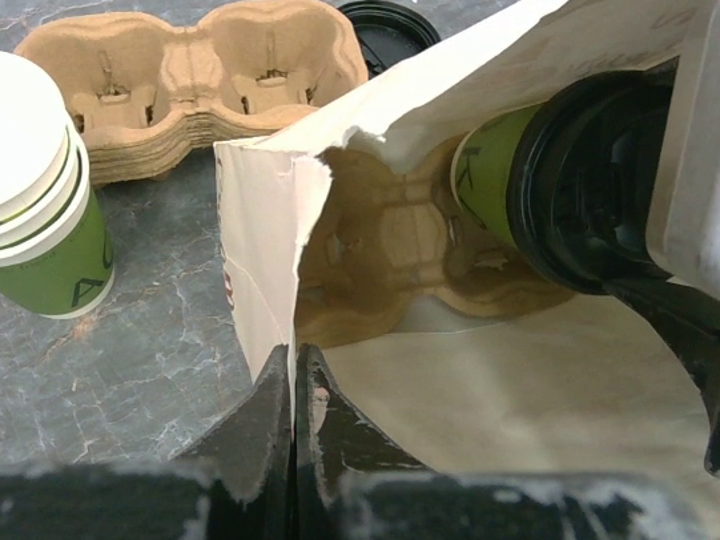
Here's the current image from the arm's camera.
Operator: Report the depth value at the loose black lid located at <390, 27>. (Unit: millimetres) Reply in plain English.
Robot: I'd estimate 455 mm.
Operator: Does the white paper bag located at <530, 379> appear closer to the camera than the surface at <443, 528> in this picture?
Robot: No.
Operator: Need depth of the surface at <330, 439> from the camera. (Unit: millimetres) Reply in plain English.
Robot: 86 mm.
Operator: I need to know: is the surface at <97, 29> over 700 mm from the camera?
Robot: No.
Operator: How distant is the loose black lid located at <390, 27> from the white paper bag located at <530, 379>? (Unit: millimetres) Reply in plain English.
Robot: That's roughly 293 mm.
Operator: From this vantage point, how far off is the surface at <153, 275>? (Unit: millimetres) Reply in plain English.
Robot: Close to 359 mm.
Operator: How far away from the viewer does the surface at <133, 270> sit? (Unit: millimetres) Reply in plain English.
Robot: About 359 mm.
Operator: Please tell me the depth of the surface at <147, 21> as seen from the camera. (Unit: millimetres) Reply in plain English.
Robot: 354 mm or so.
